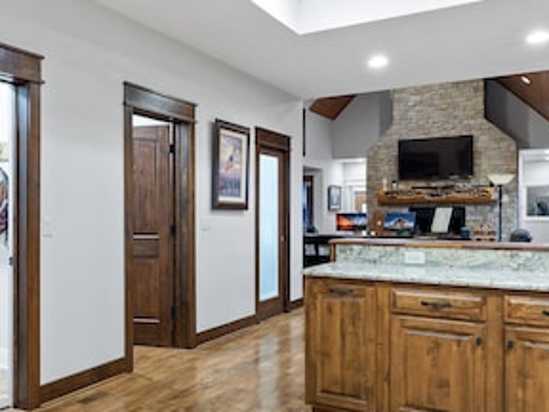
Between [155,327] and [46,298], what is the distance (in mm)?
1762

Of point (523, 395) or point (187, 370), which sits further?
point (187, 370)

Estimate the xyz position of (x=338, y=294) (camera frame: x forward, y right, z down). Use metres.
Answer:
(3.34, 0.34, 0.50)

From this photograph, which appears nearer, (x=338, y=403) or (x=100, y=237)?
(x=338, y=403)

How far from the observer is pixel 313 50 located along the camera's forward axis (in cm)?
523

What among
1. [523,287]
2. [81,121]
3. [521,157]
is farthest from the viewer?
[521,157]

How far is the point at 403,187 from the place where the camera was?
41.0 ft

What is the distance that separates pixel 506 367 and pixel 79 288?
254cm

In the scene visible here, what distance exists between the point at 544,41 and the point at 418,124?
741 cm

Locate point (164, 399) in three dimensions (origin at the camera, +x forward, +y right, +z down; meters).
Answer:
(3.66, -0.72, 1.27)

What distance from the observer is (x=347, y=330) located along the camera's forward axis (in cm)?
332

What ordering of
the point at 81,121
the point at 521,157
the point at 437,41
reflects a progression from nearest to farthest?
the point at 81,121 < the point at 437,41 < the point at 521,157

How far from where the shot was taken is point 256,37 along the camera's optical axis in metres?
4.74

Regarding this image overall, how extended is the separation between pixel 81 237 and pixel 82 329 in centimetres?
63

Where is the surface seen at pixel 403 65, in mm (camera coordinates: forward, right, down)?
(5943, 1198, -1353)

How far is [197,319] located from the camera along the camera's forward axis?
5122 mm

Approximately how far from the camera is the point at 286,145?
23.1 feet

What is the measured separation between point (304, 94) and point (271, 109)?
0.69 metres

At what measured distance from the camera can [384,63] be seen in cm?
583

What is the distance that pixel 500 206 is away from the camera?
11981 mm

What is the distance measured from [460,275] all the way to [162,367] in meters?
2.36

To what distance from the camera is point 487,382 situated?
3.02m
